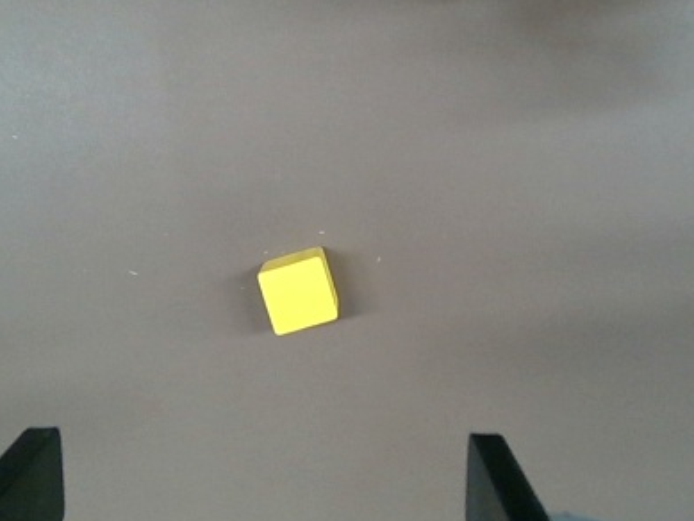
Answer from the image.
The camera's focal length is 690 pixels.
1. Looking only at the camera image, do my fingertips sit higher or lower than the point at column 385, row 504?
In the camera image, the fingertips appear higher than the point at column 385, row 504.
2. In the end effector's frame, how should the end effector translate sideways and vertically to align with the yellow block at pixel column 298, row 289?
Aligning the claw with the yellow block at pixel column 298, row 289 in the gripper frame takes 0.1 cm to the right and 4.6 cm down.
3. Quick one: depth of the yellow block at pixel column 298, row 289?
From the lens, the yellow block at pixel column 298, row 289 is about 50.4 cm away.
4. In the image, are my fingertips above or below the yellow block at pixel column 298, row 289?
In the image, the fingertips are below the yellow block at pixel column 298, row 289.
